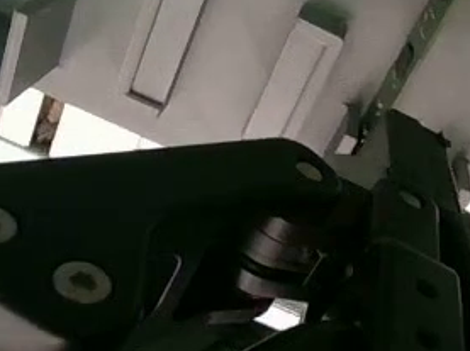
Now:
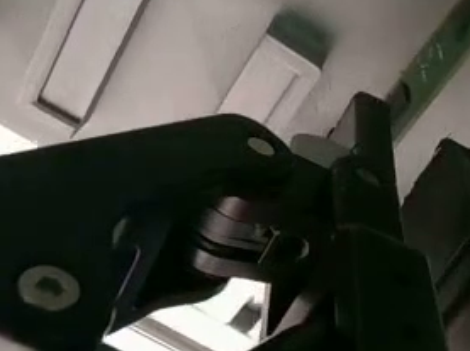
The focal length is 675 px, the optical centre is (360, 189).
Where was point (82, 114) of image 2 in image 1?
[163, 98]
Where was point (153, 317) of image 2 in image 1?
hidden
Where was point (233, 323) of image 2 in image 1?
hidden
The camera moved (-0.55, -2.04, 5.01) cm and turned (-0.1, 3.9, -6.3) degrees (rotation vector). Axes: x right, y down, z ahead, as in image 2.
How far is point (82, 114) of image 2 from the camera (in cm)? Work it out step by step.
Same point in image 1: (163, 98)
Lens distortion: small
With the camera's turn undone = (163, 98) rotated by (0.1, -3.9, 6.3) degrees = (124, 71)
Parallax in y = 71 - 114 = -43 px
Pixels from centre = 71 - 189 = -118 px
Depth = (focal length × move down - pixels from centre × move ahead) / parallax = (675 × (-2.04) - (-118) × 5.01) / (-43) = (-1377 - (-591.18)) / (-43) = -785.82 / (-43) = 18.3 cm
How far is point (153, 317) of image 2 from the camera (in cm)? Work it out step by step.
Same point in image 1: hidden, so can't triangulate
Depth ≈ 24.7 cm
